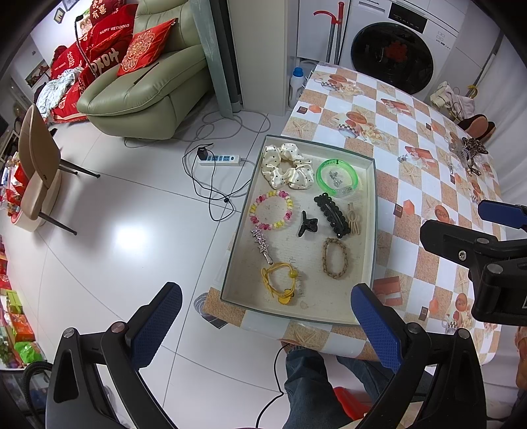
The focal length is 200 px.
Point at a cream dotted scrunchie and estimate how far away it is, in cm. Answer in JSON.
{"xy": [299, 176], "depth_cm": 31.9}
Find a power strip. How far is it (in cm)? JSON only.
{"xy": [222, 160], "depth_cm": 101.7}
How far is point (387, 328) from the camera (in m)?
0.066
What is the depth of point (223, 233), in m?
0.923
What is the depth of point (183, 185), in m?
1.005
